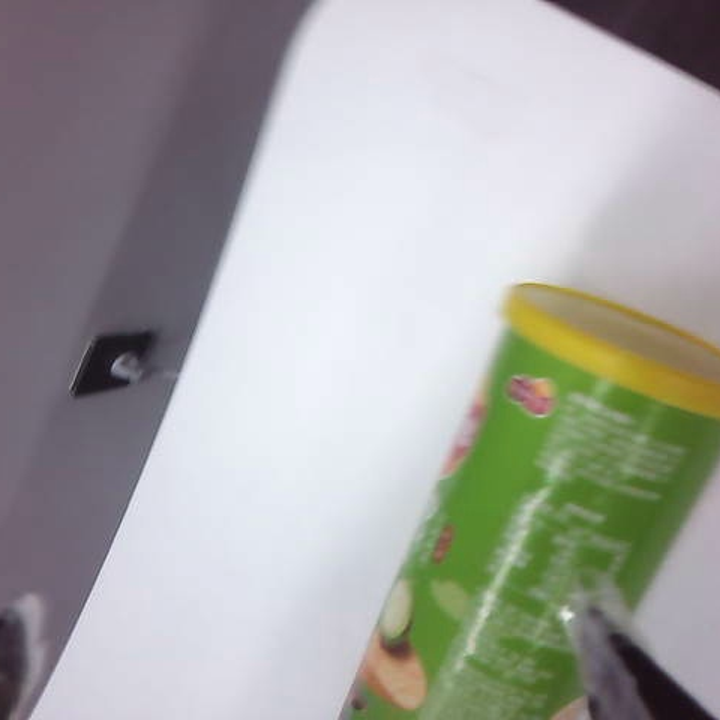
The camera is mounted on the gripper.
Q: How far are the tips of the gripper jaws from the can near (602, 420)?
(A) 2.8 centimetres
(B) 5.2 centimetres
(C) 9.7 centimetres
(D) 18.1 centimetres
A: (C)
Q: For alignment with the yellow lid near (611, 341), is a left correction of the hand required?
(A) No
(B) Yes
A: (A)
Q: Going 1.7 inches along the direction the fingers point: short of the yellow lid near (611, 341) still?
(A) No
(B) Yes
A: (B)
